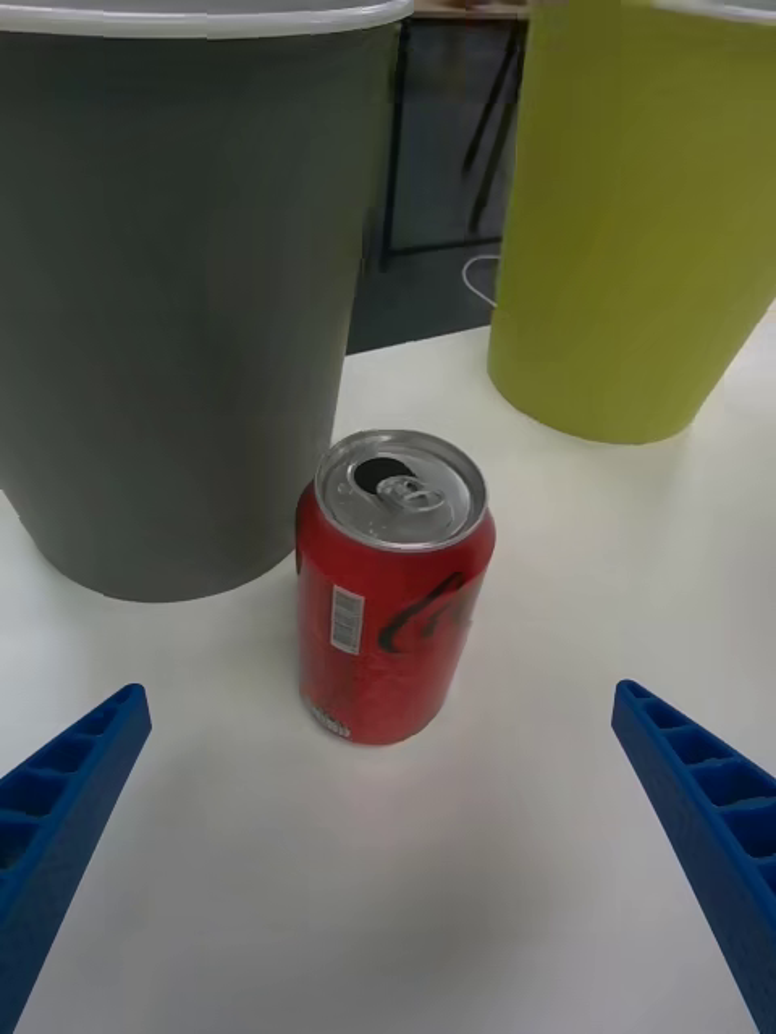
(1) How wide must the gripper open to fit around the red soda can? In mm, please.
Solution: To fit around the red soda can, the fingers should spread 57mm.
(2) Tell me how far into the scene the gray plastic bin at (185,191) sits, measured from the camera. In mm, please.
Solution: The z-distance from the camera to the gray plastic bin at (185,191) is 165mm.
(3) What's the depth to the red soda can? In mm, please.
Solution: Seen from the camera, the red soda can lies at a depth of 185mm.
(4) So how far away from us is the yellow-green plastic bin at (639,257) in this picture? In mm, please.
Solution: Relative to the camera, the yellow-green plastic bin at (639,257) sits at a depth of 330mm.
